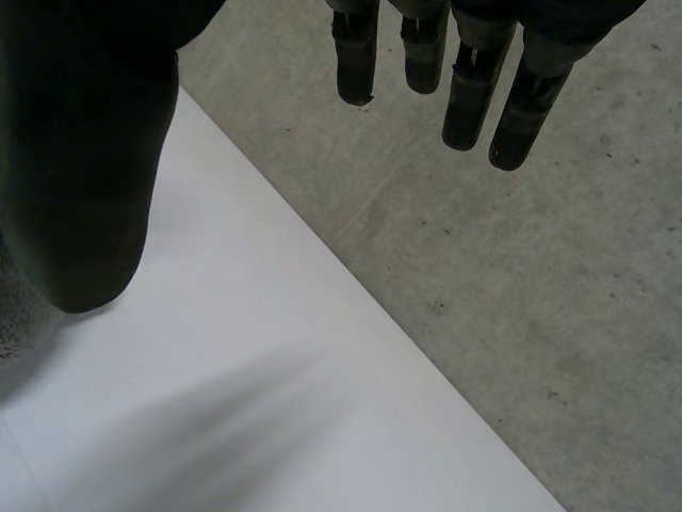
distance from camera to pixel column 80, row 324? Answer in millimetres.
336

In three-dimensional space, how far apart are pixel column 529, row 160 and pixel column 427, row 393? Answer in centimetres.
36

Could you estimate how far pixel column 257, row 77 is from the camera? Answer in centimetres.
81

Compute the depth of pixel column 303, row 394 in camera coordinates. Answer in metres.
0.43

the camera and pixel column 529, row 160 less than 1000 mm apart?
yep

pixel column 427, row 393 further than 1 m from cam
nope

